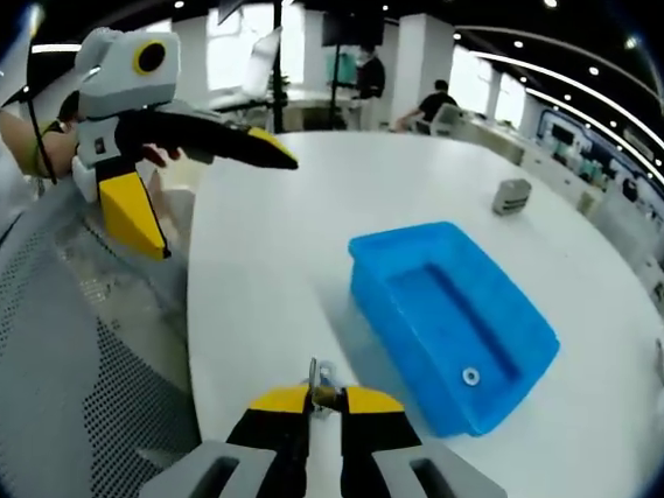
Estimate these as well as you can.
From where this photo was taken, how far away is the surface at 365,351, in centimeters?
around 17.7 cm
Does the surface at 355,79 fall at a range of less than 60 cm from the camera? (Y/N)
N
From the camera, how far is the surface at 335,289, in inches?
around 8.8 in
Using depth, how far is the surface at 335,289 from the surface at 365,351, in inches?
around 2.6 in
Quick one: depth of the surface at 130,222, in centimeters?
around 7.5 cm
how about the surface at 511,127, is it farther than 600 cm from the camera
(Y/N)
N
